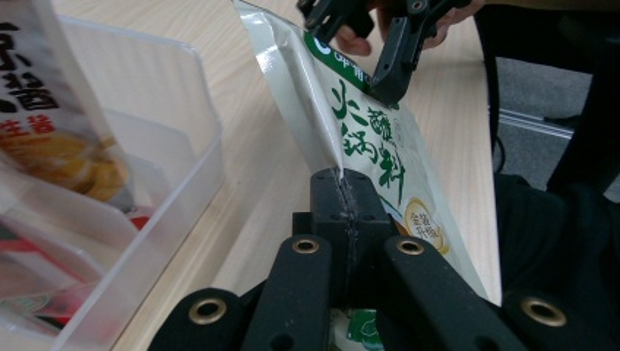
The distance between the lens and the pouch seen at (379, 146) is 0.15 m.
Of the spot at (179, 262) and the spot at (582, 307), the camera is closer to the spot at (179, 262).
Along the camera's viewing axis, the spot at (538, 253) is 0.27 m out.
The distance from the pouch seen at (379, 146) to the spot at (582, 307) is 0.21 m.
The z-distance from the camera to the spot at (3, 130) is 0.13 m.
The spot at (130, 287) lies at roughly 0.16 m from the camera.
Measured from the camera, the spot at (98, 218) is 0.15 m away.
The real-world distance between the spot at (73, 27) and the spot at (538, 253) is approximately 0.39 m.
